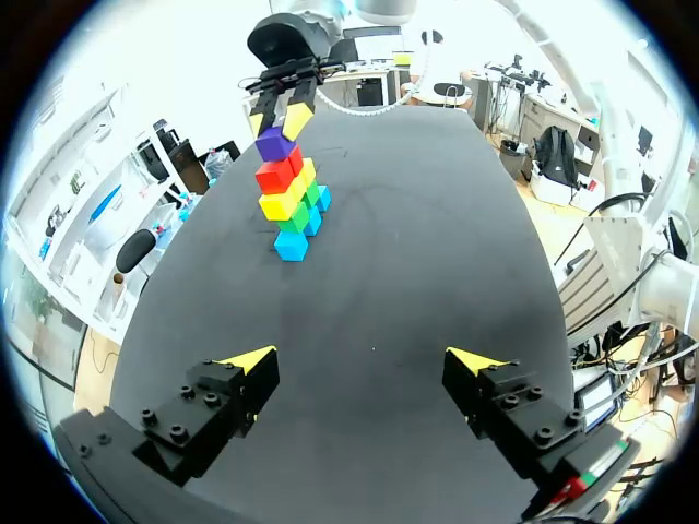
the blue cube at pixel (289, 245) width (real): 4.3 centimeters
